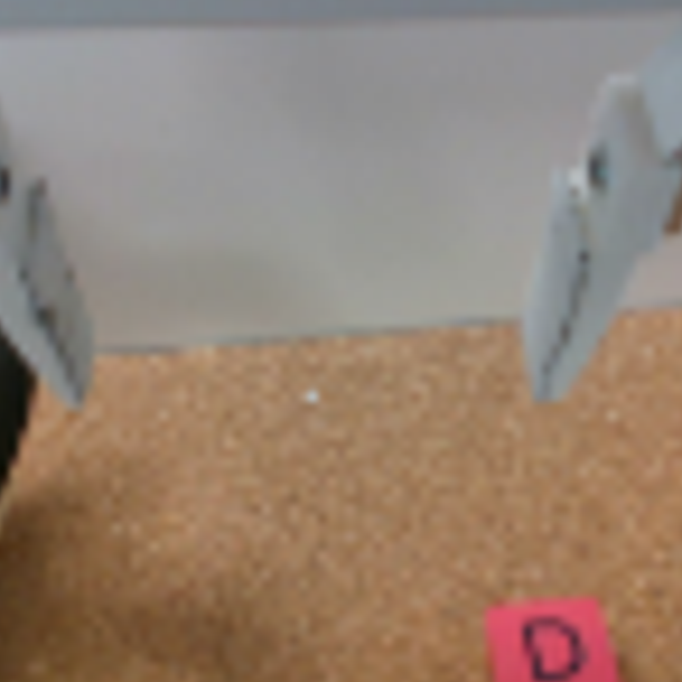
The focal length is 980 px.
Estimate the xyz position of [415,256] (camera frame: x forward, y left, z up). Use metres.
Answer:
(0.416, -0.032, 0.036)

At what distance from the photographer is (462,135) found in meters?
0.38

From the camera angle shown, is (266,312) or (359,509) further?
(266,312)

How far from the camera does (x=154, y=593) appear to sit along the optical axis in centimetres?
35.4

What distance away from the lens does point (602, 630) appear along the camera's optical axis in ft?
0.94

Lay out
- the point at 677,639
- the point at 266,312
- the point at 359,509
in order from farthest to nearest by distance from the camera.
the point at 266,312 > the point at 359,509 > the point at 677,639

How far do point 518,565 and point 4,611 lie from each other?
18.4 cm

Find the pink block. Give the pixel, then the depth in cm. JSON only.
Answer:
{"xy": [537, 658], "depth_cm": 28.2}

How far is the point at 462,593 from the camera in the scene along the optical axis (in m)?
0.34

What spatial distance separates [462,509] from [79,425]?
16.7cm

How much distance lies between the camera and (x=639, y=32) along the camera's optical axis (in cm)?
35.5

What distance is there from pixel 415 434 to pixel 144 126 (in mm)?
160

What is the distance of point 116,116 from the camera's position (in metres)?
0.38

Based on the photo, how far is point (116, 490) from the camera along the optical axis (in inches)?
15.37

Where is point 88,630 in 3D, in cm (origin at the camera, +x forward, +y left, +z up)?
(34.7, 8.8, -10.2)

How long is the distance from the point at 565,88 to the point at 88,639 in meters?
0.26

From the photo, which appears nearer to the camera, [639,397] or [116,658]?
[116,658]

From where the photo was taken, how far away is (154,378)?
0.43 meters
